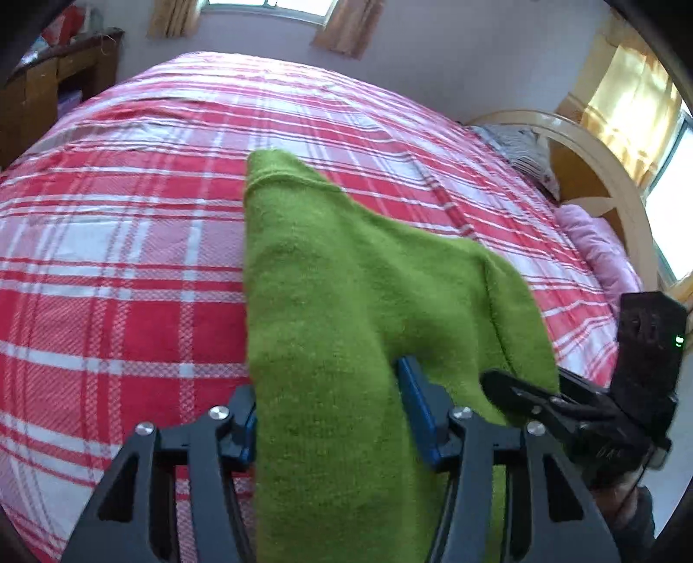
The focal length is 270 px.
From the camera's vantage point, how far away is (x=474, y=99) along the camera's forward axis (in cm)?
152.9

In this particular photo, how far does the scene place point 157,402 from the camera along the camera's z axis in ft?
0.29

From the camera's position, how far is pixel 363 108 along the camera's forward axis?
0.51 meters

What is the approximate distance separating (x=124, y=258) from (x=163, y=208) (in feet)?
0.17

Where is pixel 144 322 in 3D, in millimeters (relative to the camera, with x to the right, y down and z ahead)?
(-96, 14, 106)

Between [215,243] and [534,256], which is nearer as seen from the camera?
[215,243]

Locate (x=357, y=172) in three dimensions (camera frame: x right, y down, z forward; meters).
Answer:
(0.022, -0.136, 0.271)

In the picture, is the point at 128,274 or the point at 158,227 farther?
the point at 158,227

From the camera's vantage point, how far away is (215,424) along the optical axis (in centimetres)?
7.0

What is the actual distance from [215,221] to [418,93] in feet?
7.79

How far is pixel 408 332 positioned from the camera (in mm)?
125

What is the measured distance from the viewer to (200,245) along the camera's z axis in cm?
14.5

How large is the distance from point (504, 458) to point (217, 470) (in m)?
0.09

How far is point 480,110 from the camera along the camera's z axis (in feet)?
4.94

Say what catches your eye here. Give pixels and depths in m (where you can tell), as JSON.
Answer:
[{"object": "green sweater", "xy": [346, 277], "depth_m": 0.112}, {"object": "plaid bed", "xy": [108, 260]}]

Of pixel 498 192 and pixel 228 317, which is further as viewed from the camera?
pixel 498 192

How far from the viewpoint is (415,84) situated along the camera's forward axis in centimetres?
161.1

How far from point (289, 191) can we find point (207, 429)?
0.11 meters
